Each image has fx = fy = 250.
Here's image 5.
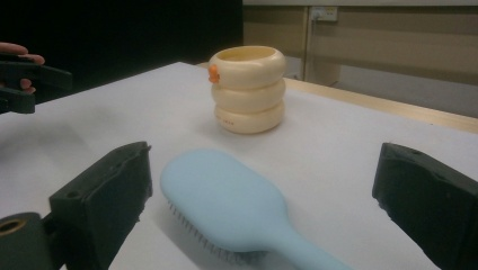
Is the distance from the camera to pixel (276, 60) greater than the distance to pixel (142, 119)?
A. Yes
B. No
B
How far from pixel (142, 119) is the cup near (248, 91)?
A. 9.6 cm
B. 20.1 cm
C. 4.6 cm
B
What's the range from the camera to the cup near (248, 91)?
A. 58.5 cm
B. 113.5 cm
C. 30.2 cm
C
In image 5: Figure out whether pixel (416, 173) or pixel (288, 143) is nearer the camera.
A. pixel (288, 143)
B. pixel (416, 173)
B
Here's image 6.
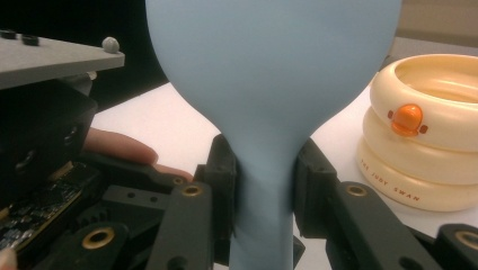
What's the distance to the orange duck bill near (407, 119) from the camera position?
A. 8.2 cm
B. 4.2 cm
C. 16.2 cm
C
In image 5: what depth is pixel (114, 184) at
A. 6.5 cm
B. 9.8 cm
A
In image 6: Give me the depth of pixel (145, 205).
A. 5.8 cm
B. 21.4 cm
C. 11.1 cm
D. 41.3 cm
C
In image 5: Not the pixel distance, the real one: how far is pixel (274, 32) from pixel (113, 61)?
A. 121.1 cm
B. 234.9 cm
A
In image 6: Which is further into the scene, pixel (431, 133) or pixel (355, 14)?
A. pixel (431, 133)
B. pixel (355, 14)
A
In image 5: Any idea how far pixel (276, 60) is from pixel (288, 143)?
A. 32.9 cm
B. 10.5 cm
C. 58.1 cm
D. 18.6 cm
B
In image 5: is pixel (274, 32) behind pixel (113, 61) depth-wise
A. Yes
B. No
A
